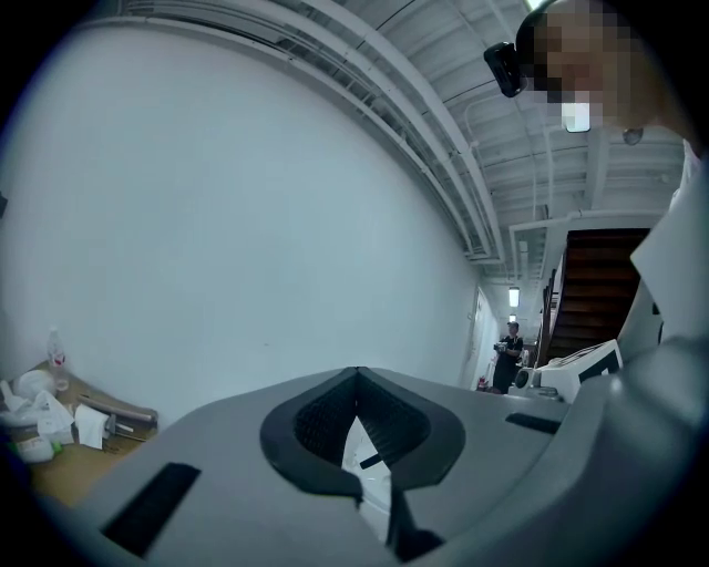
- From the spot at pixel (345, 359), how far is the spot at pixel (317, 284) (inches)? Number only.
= 16.6
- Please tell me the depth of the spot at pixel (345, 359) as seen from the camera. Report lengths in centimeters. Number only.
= 83.0
